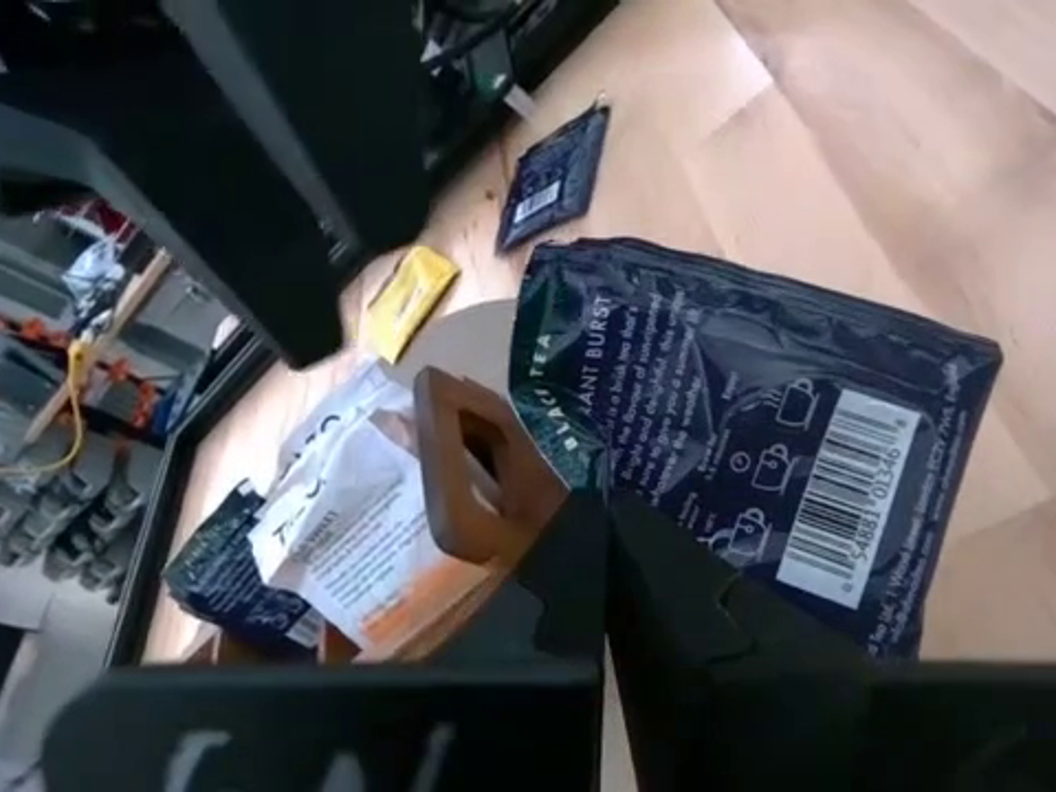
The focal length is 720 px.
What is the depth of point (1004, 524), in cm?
15.0
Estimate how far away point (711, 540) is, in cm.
11.1
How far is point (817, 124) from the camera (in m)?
0.243
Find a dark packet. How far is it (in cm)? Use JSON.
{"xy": [733, 392], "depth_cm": 10.8}
